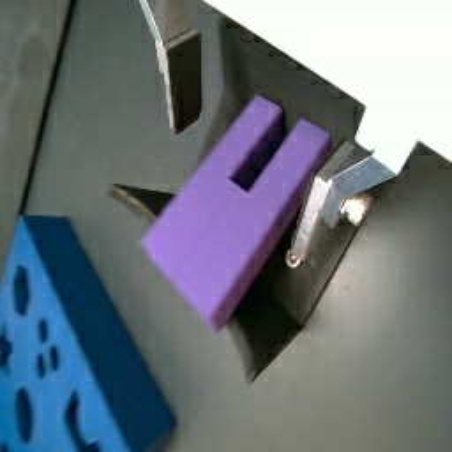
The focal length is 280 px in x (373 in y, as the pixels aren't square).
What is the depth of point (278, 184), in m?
0.15
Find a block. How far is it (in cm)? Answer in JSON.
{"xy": [212, 241], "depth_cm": 13.9}
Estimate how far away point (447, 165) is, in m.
0.14
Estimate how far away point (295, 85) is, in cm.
15.6
